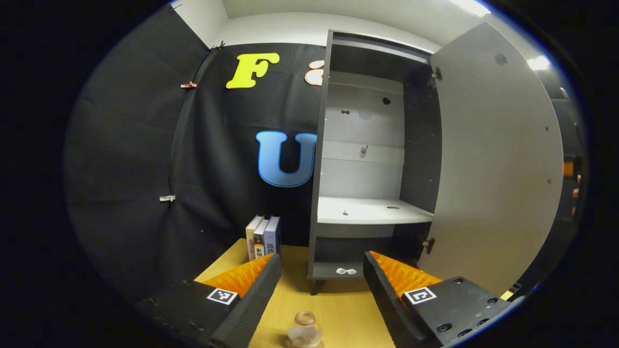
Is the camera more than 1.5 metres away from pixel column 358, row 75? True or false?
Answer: false
